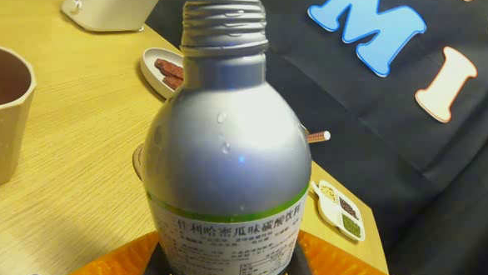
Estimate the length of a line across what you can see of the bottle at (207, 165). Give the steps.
Physical size ≈ 5.9 cm
Endpoints: (145, 186), (304, 134)
Apparent size = √((304 - 145)² + (186 - 134)²) = 167 px
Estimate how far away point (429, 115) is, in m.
0.698
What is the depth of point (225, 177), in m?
0.078
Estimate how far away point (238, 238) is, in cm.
8.6
